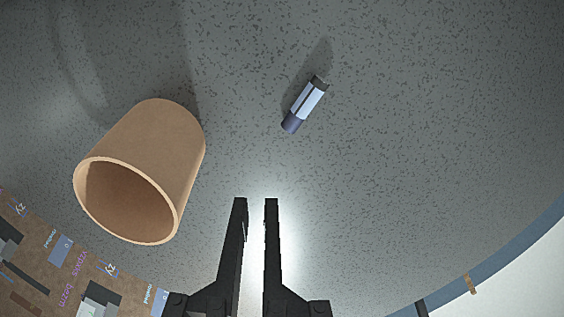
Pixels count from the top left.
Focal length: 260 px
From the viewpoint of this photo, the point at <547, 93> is 18.9 centimeters away.
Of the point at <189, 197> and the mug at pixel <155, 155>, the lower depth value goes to the mug at pixel <155, 155>.
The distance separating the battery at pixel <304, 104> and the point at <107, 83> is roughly 17.5 centimeters.
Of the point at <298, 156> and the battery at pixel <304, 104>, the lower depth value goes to the battery at pixel <304, 104>.
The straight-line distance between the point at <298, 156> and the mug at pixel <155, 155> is 12.9 centimeters.
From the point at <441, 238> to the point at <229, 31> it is 39.0 centimeters.
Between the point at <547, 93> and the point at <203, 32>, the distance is 39.2 centimeters.
